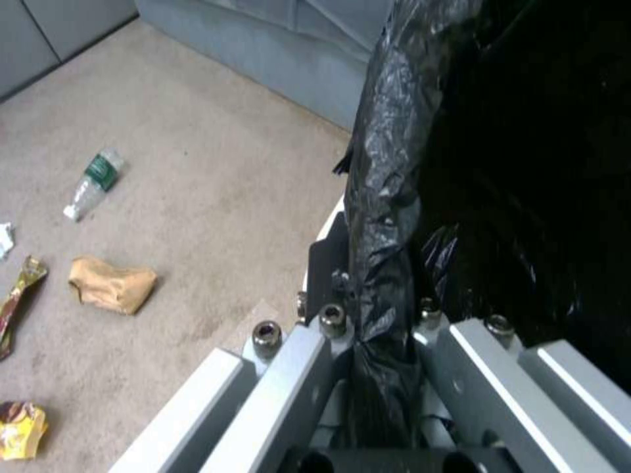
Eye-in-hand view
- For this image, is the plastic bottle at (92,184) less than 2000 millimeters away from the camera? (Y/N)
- Y.
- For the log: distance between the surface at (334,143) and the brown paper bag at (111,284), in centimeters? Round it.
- Around 52 centimeters.
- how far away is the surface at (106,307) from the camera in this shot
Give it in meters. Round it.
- Around 0.63 meters.
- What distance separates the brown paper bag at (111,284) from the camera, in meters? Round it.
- Around 0.62 meters.
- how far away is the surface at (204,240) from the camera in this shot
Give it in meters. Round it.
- Around 0.70 meters.
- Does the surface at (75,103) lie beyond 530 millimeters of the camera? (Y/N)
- Y.
